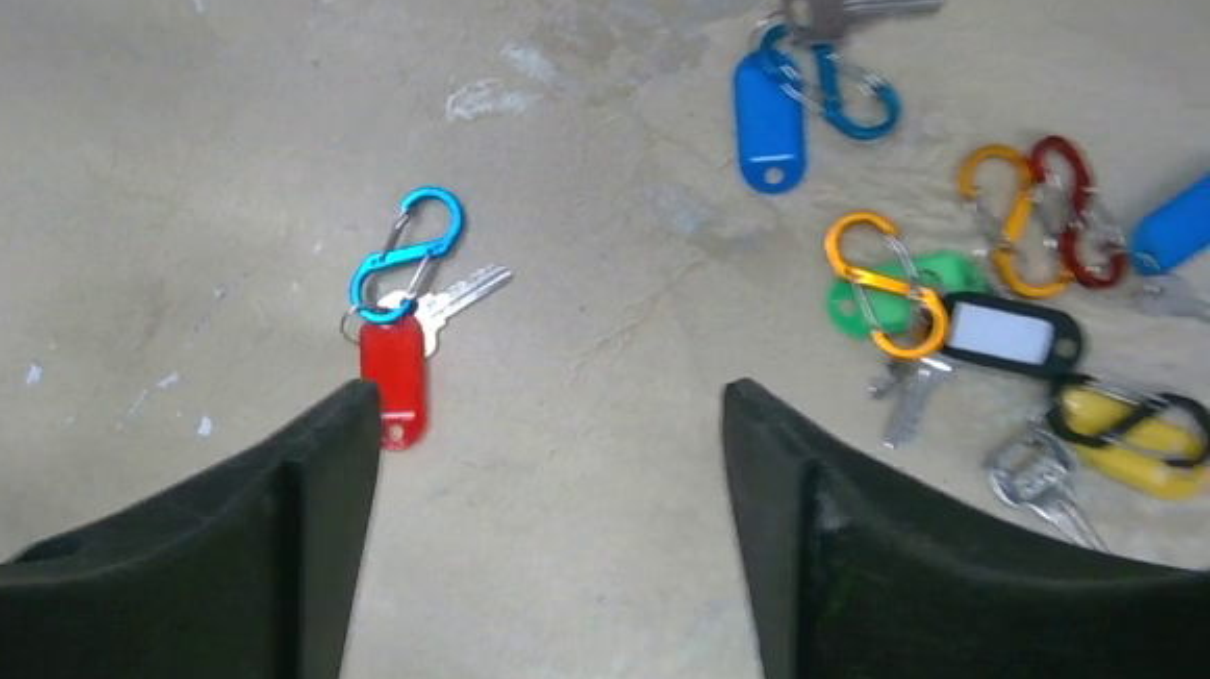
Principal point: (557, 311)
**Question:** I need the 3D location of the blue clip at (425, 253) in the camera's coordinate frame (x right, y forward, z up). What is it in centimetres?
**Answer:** [-4.5, 28.0, 2.0]

